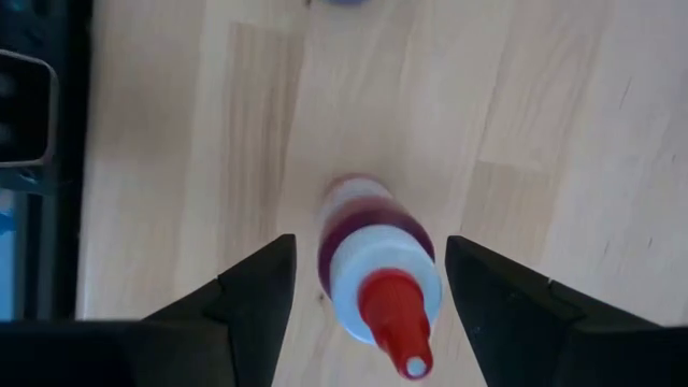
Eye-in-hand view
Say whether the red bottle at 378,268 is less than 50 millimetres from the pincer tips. yes
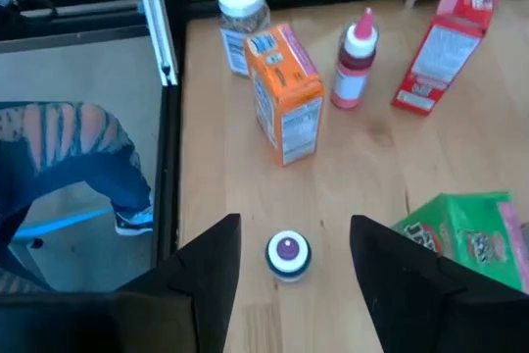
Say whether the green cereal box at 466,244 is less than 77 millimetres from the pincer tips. no
